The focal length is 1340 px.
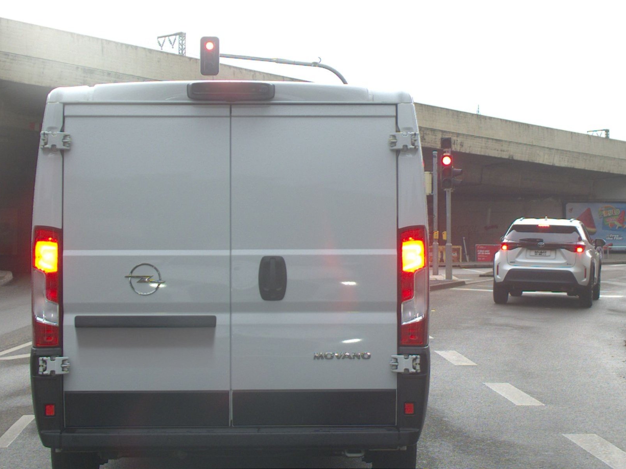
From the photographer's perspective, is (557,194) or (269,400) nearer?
(269,400)

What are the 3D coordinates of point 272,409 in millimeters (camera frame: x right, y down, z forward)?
(-206, 876, 6738)

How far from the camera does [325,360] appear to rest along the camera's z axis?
22.1ft

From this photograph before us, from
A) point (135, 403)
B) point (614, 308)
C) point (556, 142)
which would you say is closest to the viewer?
point (135, 403)

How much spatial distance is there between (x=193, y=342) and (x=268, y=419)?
1.75ft

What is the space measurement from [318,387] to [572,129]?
193ft

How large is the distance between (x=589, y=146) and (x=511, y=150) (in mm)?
7195

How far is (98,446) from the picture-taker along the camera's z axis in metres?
6.61

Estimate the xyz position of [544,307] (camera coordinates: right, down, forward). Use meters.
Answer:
(3.97, 1.25, 23.06)

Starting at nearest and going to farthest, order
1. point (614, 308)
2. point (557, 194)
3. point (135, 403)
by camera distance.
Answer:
point (135, 403), point (614, 308), point (557, 194)

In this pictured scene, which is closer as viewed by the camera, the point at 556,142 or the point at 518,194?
the point at 556,142

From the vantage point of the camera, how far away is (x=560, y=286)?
23.5 m

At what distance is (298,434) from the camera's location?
6.74 m

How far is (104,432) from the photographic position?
6572 millimetres

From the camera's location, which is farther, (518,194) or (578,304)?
(518,194)

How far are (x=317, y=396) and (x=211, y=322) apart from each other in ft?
2.13

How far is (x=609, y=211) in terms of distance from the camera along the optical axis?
71.8 m

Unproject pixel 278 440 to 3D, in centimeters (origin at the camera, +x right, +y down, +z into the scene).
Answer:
(-17, 101, 663)

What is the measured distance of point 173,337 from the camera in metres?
6.63

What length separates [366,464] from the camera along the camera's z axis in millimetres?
6758

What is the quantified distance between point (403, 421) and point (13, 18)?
109 feet

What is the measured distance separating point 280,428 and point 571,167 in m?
62.1

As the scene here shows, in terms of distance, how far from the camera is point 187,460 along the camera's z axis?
7.53 metres
